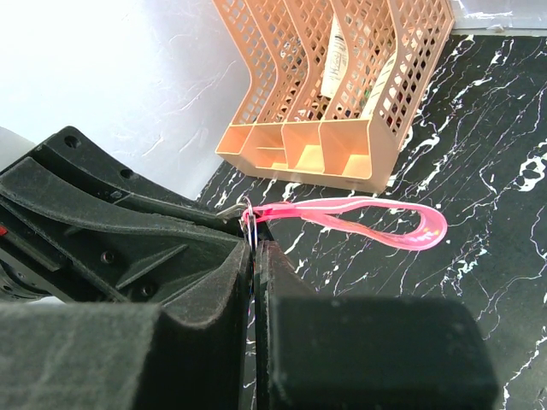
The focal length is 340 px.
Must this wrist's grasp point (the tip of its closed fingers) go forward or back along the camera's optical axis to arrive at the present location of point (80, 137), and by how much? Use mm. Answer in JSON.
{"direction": "forward", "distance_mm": 33}

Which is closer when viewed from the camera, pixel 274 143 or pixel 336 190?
pixel 336 190

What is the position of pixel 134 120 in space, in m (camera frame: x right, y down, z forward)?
(-0.290, -0.183, 0.695)

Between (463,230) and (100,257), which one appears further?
(463,230)

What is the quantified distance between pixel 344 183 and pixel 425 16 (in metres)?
0.263

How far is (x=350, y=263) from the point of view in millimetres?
453

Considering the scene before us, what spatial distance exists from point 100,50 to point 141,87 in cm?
9.3

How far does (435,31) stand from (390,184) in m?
0.250

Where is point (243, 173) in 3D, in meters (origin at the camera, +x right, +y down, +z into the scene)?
(-0.066, -0.073, 0.720)

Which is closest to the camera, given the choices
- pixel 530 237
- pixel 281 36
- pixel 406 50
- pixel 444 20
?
pixel 530 237

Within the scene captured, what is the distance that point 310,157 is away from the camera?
1.867 ft

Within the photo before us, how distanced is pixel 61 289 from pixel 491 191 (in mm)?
415

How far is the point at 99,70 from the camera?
24.71 inches

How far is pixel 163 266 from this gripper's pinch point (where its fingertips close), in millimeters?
63

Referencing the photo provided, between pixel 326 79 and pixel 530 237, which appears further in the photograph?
pixel 326 79

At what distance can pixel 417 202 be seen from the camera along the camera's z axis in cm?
43.1

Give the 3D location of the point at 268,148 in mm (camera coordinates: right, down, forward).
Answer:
(-9, -105, 592)

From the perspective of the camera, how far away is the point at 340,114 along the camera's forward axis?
511 millimetres

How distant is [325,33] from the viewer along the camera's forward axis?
0.571m

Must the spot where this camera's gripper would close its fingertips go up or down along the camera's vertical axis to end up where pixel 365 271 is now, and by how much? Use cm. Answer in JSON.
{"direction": "down", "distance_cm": 6.5}

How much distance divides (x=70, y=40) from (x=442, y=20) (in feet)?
2.043

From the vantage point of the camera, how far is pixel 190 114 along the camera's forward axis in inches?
29.32

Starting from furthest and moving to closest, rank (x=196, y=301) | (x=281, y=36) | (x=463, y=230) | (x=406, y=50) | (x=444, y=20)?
(x=281, y=36) > (x=444, y=20) > (x=406, y=50) > (x=463, y=230) > (x=196, y=301)

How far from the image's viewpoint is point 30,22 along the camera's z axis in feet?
1.815

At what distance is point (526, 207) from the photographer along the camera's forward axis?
348 mm

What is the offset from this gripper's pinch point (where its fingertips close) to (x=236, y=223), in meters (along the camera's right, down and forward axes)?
(-0.011, -0.009, 0.025)

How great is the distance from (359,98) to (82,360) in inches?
21.98
